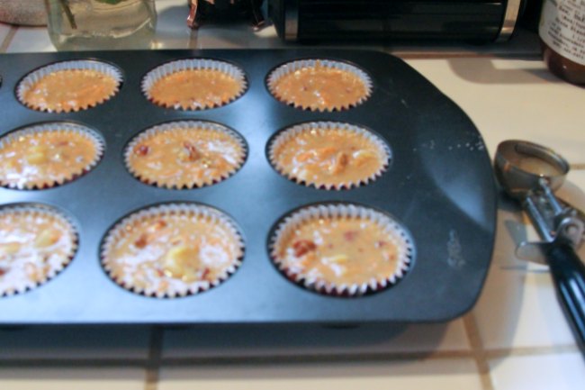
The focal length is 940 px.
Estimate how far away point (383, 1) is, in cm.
64.3
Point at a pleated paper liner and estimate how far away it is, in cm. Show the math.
Position in the image: (173, 249)
Endpoints: (101, 255), (243, 242)
Apparent size = √((243 - 101)² + (255 - 242)²) = 143 px
Actual size ≈ 7.2 cm
Distance = focal length · actual size / apparent size = 940 · 7.2 / 143 = 47.3 cm
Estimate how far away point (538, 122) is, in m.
0.599
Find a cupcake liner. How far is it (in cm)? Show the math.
Position in the image: (162, 278)
Endpoints: (103, 262), (241, 240)
Apparent size = √((241 - 103)² + (262 - 240)²) = 140 px
Actual size ≈ 7.0 cm
Distance = focal length · actual size / apparent size = 940 · 7.0 / 140 = 47.0 cm
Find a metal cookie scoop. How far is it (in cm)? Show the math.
Position in the image: (548, 221)
Endpoints: (519, 141), (584, 352)
Apparent size = √((584 - 519)² + (352 - 141)²) = 221 px
Actual size ≈ 11.5 cm
Distance = focal length · actual size / apparent size = 940 · 11.5 / 221 = 48.9 cm
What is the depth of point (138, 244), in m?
0.481
